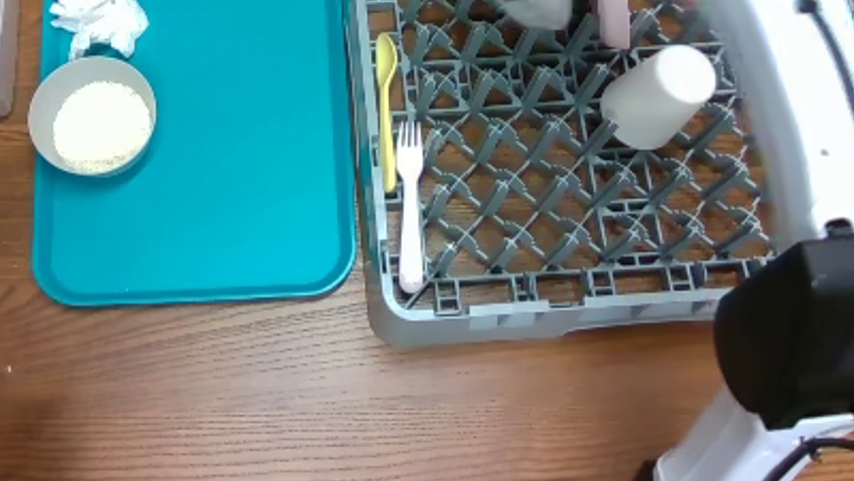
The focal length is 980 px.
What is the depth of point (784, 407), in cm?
48.5
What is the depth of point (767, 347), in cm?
47.5
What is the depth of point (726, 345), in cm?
51.9
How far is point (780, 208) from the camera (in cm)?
48.4
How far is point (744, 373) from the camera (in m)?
0.503
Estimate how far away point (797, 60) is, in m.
0.479
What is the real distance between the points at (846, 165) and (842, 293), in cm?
6.3
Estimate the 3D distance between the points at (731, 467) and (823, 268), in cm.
20.2
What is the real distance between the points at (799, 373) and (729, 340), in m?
0.051
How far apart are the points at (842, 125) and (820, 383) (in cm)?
12.8
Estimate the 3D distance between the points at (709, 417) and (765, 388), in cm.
12.9
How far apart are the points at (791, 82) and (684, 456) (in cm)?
29.2
